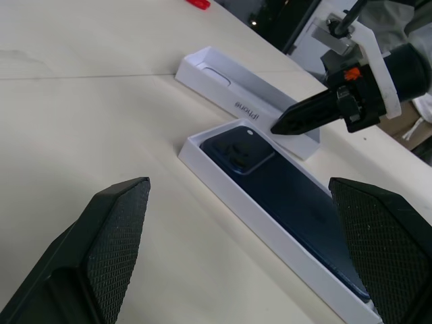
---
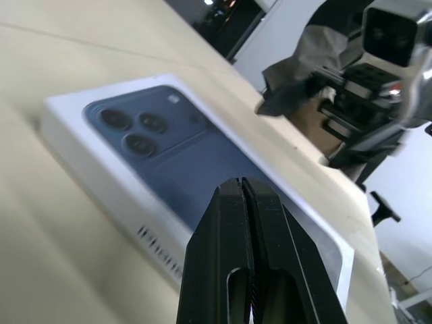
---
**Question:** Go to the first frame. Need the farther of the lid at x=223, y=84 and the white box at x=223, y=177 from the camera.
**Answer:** The lid.

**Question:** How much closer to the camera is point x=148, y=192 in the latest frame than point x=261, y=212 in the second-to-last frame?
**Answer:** 2.3 inches.

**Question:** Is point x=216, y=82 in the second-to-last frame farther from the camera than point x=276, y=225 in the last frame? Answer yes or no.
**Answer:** Yes.

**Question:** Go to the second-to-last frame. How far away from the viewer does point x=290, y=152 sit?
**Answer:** 11.9 inches.

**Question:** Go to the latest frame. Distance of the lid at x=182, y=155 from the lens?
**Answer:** 6.3 inches.

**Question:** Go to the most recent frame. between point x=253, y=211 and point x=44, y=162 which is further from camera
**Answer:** Point x=44, y=162.

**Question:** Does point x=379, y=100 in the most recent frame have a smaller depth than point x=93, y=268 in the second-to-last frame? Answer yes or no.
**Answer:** No.

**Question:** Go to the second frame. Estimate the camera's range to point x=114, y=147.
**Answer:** 5.2 inches.

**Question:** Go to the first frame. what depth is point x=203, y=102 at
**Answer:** 11.7 inches.

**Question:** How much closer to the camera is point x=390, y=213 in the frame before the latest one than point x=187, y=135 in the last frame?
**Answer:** 4.3 inches.

